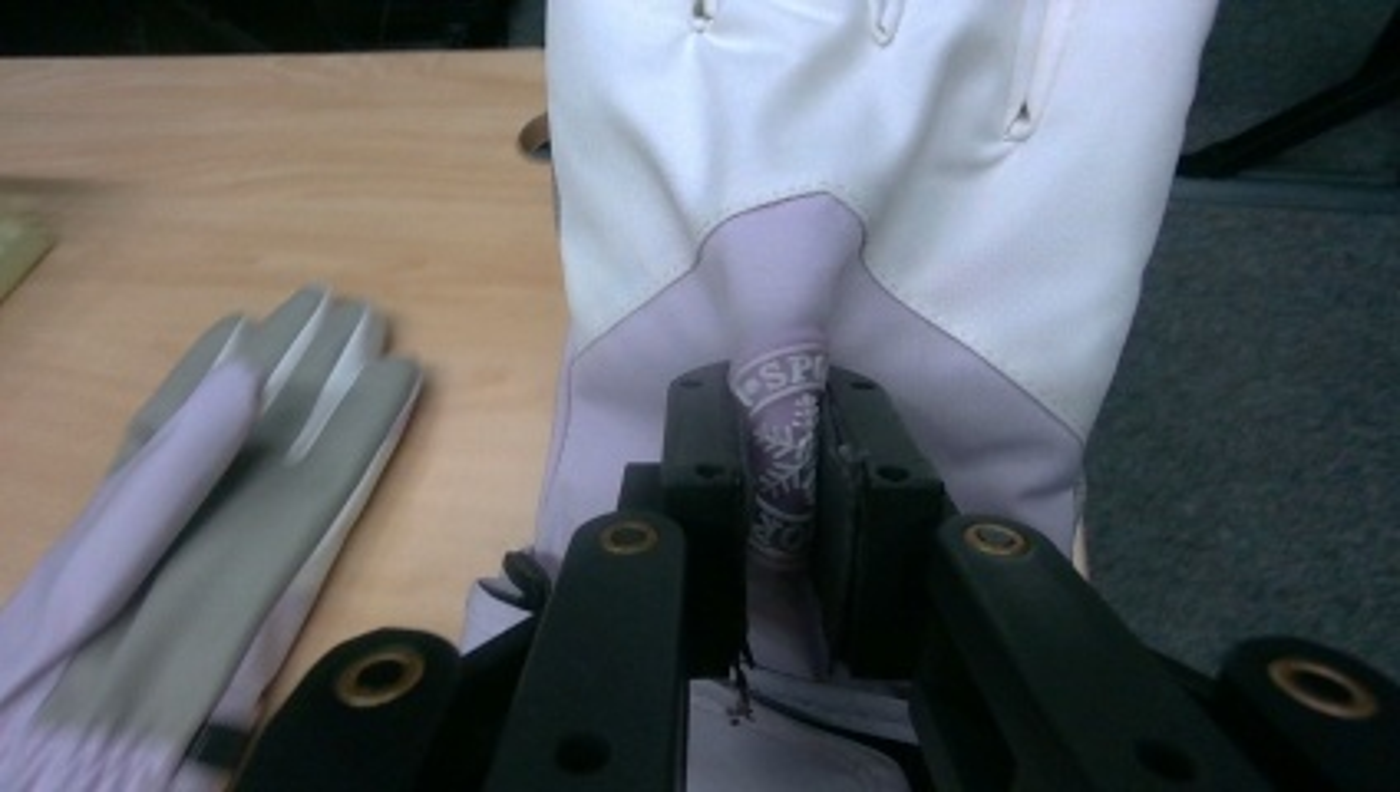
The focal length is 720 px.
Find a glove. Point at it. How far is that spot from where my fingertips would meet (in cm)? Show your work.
Where the fingertips would meet: pixel (755, 437), depth ≈ 11.2 cm
Glove: pixel (153, 618), depth ≈ 23.2 cm
Forward = object depth - fingertip depth = 23.2 - 11.2 = 12.0 cm
Right of the fingertips ≈ -18.7 cm
Down from the fingertips ≈ 6.6 cm
Straight-line distance = √(forward² + right² + down²) = √(12.0² + (-18.7)² + 6.6²) = 23.2 cm
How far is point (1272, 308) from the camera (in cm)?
99.3
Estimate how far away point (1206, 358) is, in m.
0.963
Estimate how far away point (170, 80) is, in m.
0.495
